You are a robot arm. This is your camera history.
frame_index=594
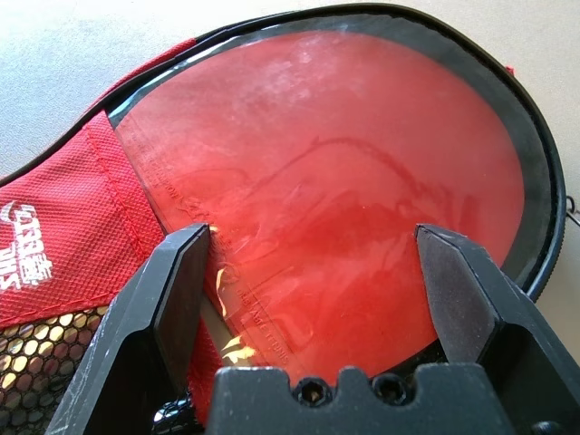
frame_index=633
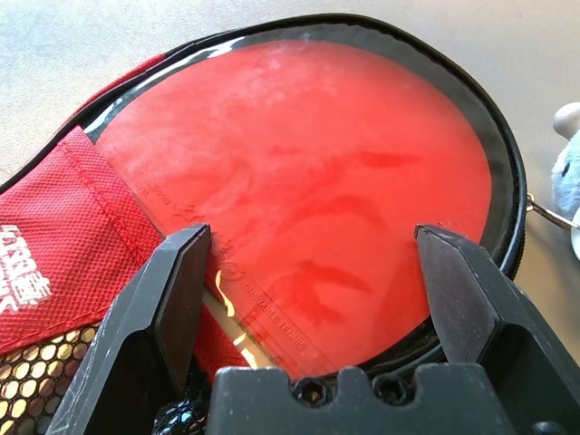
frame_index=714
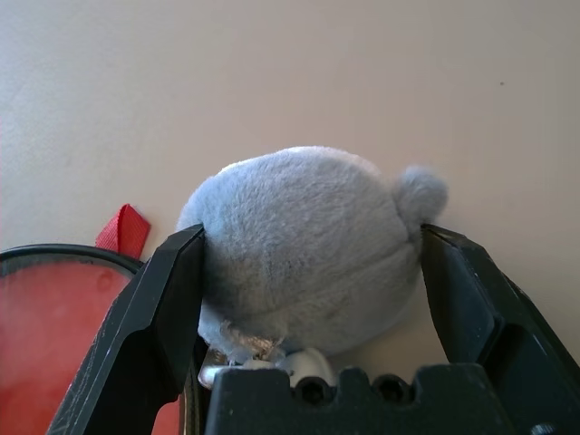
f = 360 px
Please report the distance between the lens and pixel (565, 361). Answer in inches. Seen from the camera, pixel (565, 361) lies at a depth of 2.7 inches.
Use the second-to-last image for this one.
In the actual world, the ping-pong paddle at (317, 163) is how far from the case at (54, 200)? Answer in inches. The distance from the ping-pong paddle at (317, 163) to the case at (54, 200) is 3.9 inches.
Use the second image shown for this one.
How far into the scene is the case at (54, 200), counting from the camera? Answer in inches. Looking through the camera, the case at (54, 200) is about 5.0 inches away.
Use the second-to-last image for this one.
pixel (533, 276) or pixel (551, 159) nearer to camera In the depth comparison of pixel (533, 276) and pixel (551, 159), the closer one is pixel (533, 276).
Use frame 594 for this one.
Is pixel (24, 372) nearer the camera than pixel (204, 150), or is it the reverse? Of pixel (24, 372) and pixel (204, 150), the shallower in depth is pixel (24, 372).
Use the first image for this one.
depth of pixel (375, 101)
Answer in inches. Looking through the camera, pixel (375, 101) is about 6.5 inches away.
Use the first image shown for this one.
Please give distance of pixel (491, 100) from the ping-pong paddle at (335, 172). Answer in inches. Going straight from pixel (491, 100) to the ping-pong paddle at (335, 172) covers 3.5 inches.
